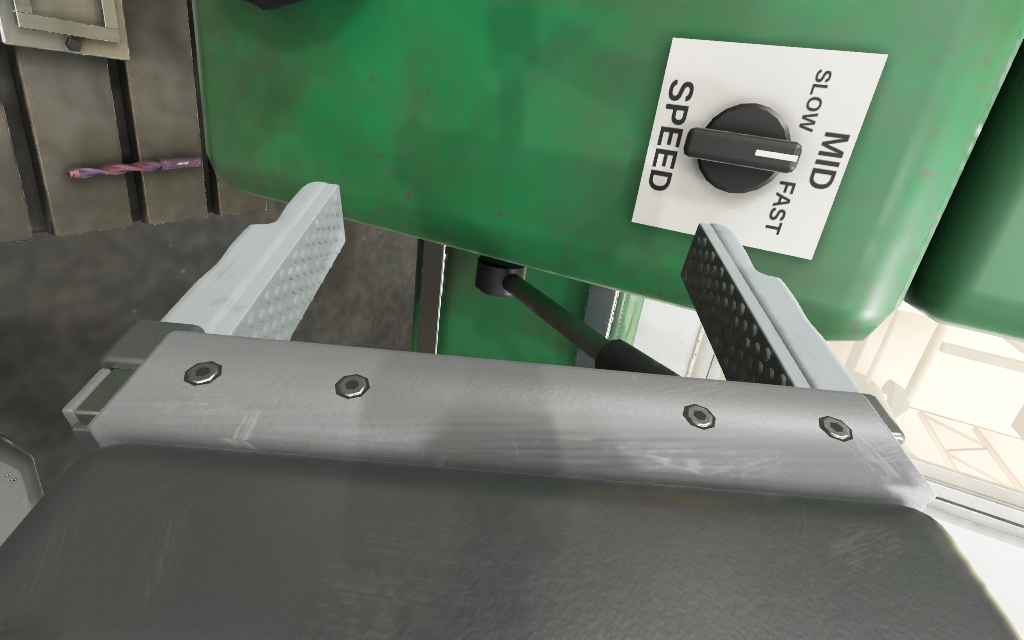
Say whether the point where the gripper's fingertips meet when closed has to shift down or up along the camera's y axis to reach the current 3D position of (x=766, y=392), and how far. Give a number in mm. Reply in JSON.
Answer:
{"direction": "down", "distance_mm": 40}

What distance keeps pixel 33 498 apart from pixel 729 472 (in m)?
1.284

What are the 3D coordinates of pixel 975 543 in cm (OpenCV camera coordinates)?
(159.6, 76.9, 173.4)

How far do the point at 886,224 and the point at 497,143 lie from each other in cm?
19.0

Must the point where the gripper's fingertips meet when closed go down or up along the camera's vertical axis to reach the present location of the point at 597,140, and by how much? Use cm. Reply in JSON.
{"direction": "up", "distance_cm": 6.3}

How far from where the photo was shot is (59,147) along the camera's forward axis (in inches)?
22.94

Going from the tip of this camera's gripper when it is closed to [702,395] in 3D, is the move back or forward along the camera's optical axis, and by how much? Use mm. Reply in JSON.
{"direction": "back", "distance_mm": 84}

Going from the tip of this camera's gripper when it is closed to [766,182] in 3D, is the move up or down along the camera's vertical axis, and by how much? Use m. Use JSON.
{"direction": "up", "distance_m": 0.032}

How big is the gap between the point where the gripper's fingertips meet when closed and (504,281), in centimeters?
19.3

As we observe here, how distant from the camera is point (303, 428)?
0.065 m

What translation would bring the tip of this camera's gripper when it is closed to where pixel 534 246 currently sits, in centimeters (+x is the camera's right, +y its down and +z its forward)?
(1.1, -1.4, 13.2)

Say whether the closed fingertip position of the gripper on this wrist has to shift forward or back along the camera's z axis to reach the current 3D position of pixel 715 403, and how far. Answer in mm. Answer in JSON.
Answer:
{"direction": "back", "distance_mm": 85}

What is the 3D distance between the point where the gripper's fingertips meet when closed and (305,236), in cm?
6.4

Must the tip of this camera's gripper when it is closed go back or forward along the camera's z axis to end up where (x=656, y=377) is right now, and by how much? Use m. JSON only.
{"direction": "back", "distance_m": 0.082}

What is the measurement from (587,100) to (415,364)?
0.219 metres

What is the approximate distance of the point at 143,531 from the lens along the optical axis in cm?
5.2

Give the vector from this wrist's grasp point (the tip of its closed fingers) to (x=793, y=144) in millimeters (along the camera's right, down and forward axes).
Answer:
(106, -39, 33)

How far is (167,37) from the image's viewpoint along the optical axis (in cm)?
65.1

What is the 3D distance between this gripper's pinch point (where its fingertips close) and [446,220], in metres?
0.160

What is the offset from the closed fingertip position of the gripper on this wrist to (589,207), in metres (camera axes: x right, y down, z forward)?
(0.039, -0.032, 0.108)
